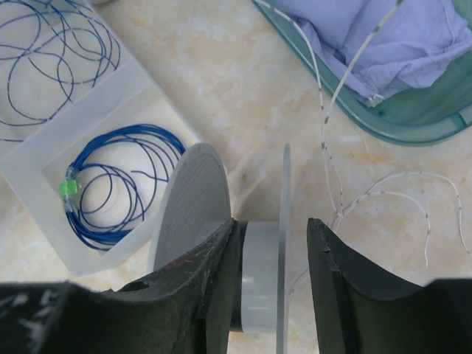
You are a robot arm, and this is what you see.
Input: If the lilac cloth at column 425, row 37 were slid sideways to the farther side edge of the photo, which edge would it reach, left or right?
Output: left
Input: Which way should I slide the crop box to centre the lilac cloth at column 425, row 37, right or left?
Output: right
